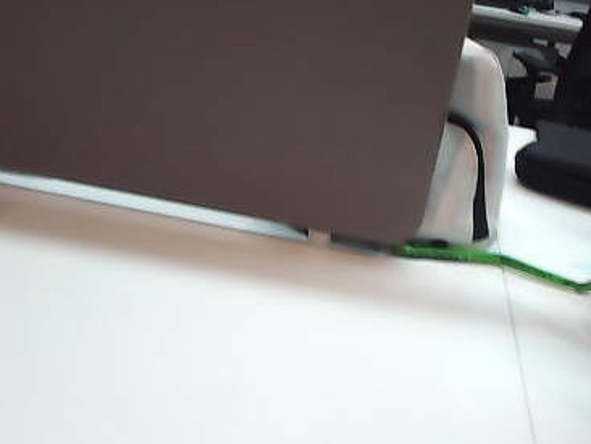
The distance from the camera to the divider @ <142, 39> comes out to 70.5 cm.
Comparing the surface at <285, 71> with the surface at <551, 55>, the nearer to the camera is the surface at <285, 71>.
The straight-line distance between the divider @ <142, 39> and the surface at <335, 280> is 28.7 cm.
